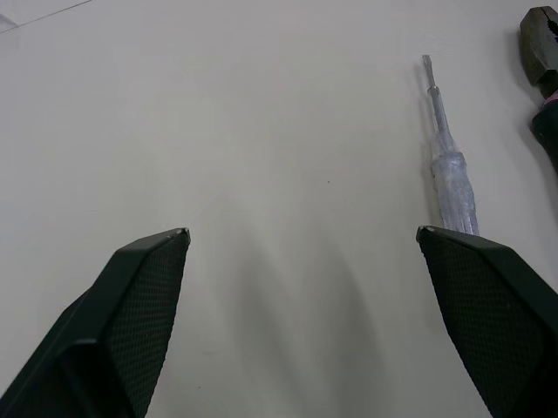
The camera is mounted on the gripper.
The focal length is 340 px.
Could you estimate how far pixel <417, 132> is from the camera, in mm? approximately 168 mm
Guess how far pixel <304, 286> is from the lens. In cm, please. approximately 14.6 cm
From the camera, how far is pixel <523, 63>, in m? approximately 0.166 m
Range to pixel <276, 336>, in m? approximately 0.140 m
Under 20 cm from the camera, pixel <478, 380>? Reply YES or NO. YES
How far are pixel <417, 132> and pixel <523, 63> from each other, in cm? approximately 6.3 cm
